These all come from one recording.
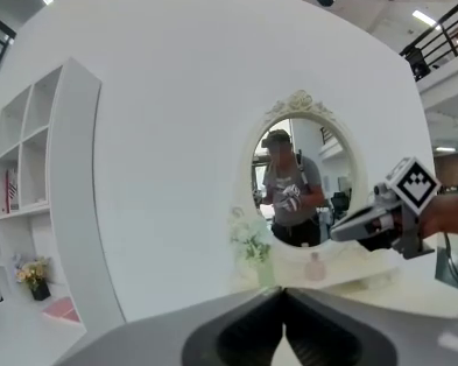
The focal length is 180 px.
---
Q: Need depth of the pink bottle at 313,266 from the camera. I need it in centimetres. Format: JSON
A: {"answer_cm": 57.7}
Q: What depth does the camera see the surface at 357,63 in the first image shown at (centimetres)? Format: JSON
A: {"answer_cm": 70.6}
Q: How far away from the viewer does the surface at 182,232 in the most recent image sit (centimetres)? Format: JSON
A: {"answer_cm": 73.9}
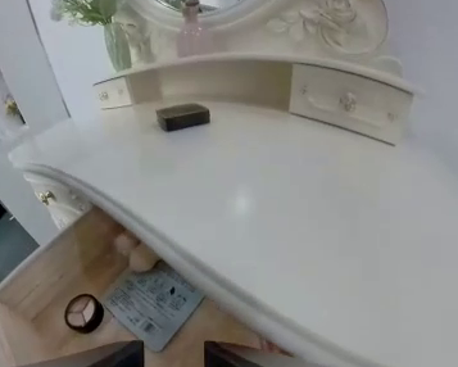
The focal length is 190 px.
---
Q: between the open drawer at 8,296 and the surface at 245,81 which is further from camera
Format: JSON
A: {"answer": "surface at 245,81"}
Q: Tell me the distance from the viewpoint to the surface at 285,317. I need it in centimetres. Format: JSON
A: {"answer_cm": 7.2}
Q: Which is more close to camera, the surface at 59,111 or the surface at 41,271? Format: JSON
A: {"answer": "surface at 41,271"}
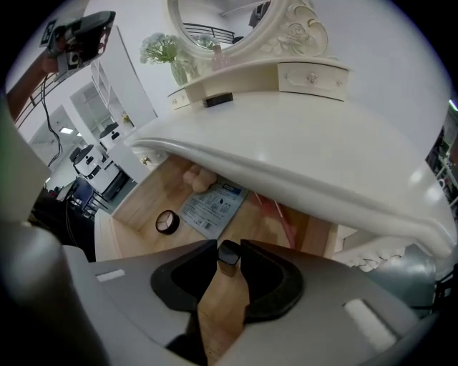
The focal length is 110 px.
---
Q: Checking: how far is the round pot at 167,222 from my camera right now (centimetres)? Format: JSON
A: {"answer_cm": 18.9}
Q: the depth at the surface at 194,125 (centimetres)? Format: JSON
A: {"answer_cm": 13.5}
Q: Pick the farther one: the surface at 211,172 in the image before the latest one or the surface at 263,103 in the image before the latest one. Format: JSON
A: {"answer": "surface at 263,103 in the image before the latest one"}
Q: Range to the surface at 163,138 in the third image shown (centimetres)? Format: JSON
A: {"answer_cm": 14.0}
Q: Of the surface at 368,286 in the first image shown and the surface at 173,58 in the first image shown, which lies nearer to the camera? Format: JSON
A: {"answer": "surface at 368,286 in the first image shown"}
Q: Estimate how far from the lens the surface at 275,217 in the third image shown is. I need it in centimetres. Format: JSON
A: {"answer_cm": 16.9}
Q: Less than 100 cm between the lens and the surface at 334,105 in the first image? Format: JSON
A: {"answer": true}
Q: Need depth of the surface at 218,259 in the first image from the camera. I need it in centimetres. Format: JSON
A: {"answer_cm": 71.3}
